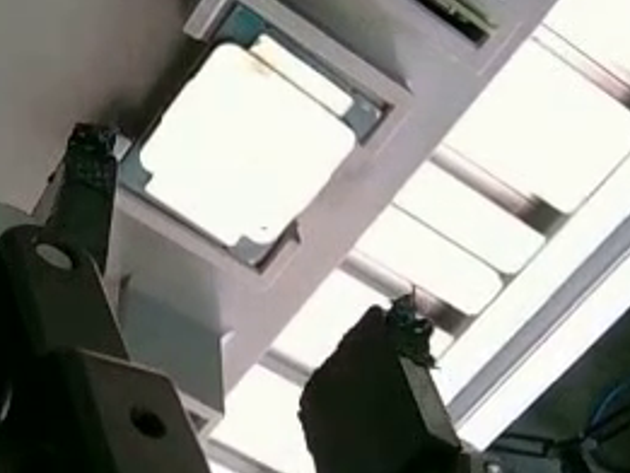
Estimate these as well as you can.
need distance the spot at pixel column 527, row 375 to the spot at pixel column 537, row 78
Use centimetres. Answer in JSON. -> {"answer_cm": 9.5}
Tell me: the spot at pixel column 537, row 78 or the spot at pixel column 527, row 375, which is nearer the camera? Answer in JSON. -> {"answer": "spot at pixel column 537, row 78"}
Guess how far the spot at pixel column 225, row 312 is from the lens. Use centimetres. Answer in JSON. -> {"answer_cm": 27.8}
